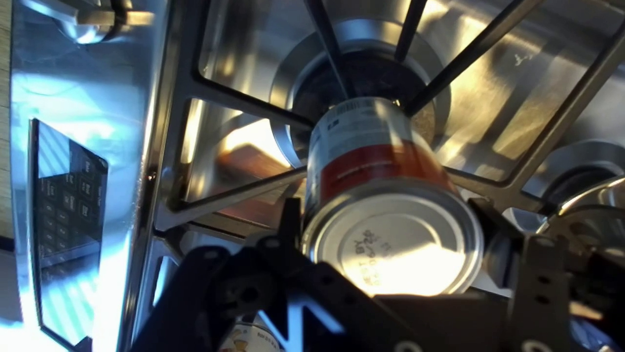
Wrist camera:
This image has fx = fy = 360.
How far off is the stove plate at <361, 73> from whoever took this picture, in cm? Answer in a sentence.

The camera is separated from the stove plate at <361, 73> by 26.2 cm.

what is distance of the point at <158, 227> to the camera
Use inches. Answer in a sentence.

From where the picture was taken, the point at <158, 227> is about 11.8 in away.

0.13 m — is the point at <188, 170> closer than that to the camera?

No.

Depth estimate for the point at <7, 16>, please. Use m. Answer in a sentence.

Seen from the camera, the point at <7, 16> lies at a depth of 1.110 m.

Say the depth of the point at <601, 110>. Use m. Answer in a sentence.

The depth of the point at <601, 110> is 0.309 m.

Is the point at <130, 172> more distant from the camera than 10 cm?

Yes.

